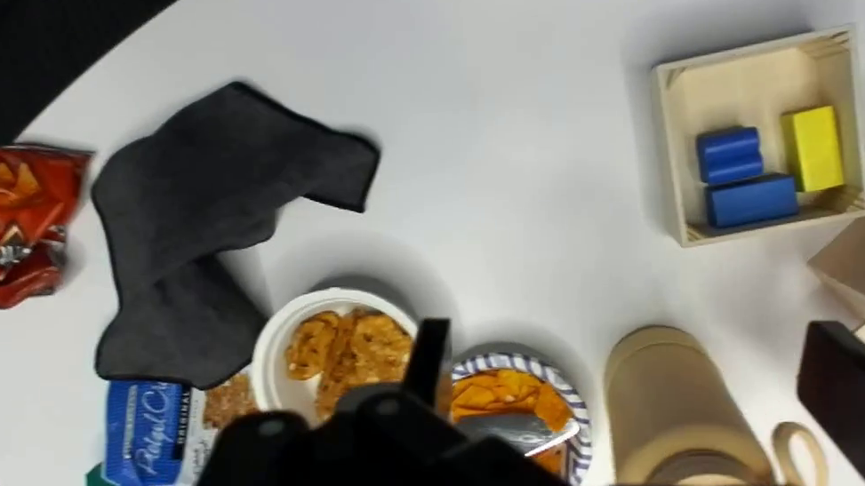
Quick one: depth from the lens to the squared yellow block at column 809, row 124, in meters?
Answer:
0.483
